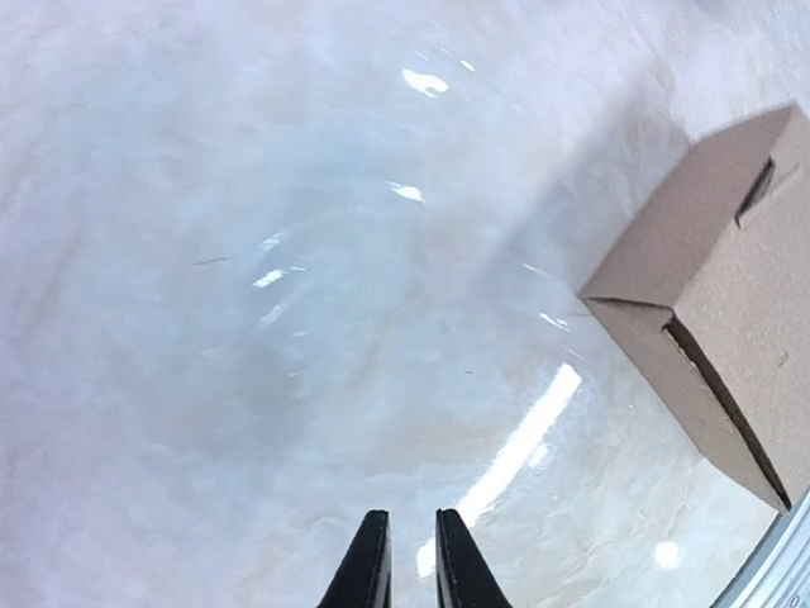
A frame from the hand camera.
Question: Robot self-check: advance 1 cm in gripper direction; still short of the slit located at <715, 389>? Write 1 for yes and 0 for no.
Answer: 1

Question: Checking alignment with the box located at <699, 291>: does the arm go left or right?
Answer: right

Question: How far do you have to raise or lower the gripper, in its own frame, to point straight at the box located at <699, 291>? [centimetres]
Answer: up: 4.6 cm

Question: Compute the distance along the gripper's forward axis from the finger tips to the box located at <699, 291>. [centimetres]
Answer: 2.8 cm

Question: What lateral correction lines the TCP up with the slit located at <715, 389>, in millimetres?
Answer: right: 89 mm

